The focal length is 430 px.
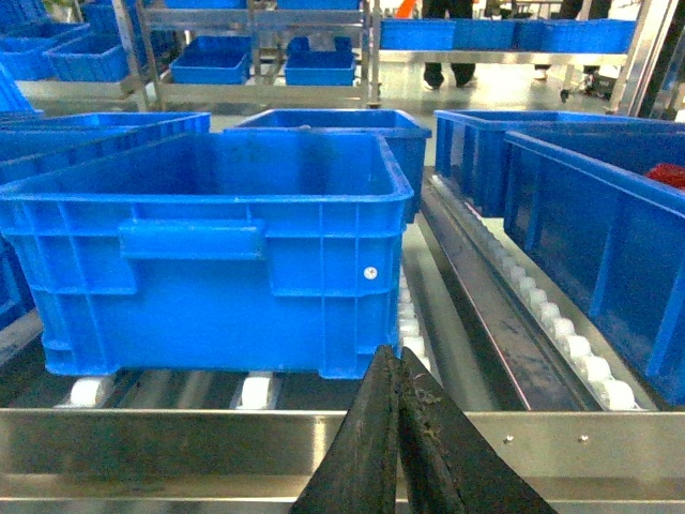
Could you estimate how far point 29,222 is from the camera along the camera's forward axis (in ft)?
1.038

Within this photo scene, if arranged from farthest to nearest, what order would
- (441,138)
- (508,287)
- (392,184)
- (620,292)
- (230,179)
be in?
(441,138), (230,179), (508,287), (620,292), (392,184)

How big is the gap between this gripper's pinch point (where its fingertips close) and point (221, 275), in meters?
0.257

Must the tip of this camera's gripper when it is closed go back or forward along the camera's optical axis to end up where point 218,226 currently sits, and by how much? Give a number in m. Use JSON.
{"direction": "forward", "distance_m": 0.203}

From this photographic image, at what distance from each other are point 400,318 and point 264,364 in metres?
0.173

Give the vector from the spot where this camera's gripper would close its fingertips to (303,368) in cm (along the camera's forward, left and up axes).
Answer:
(27.5, 4.9, -6.6)

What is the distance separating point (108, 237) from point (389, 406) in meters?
0.311

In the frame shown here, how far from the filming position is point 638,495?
0.342 metres

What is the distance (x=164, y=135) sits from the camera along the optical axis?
85.0 cm

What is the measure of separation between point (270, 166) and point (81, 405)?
0.462 m

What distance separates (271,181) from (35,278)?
427mm

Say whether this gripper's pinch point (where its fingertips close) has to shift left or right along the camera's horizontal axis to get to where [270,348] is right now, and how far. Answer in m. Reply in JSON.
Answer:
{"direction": "left", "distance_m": 0.076}

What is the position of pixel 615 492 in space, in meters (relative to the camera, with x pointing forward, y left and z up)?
(0.342, -0.214, -0.179)

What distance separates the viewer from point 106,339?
1.189 feet

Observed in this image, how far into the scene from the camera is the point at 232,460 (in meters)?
0.328

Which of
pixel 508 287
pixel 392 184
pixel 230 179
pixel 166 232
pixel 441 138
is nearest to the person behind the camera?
pixel 166 232

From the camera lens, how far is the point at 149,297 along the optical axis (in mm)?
344

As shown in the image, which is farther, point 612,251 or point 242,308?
point 612,251

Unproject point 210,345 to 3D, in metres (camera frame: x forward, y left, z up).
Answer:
(0.365, 0.118, -0.066)

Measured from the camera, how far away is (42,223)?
1.043ft

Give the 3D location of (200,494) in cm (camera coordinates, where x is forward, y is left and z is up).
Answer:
(34.1, 11.8, -18.1)

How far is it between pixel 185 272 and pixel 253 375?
0.398 feet

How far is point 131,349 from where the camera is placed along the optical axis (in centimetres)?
36.7

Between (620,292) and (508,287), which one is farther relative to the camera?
(508,287)

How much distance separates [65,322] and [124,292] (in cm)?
6.2

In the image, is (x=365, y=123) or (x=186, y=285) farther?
(x=365, y=123)

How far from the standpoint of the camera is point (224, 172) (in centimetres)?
71.7
